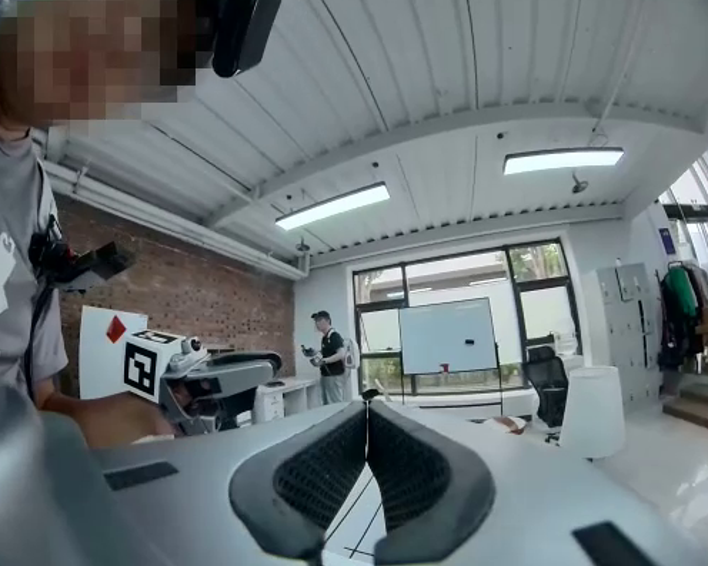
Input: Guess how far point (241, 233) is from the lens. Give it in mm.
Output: 2962 mm
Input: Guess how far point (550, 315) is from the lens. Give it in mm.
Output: 2451 mm
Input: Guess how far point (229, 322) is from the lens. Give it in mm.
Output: 2685 mm
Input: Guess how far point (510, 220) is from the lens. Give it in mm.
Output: 2664 mm
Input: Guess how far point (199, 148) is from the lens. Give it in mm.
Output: 1531 mm
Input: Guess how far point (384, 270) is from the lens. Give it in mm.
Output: 3735 mm
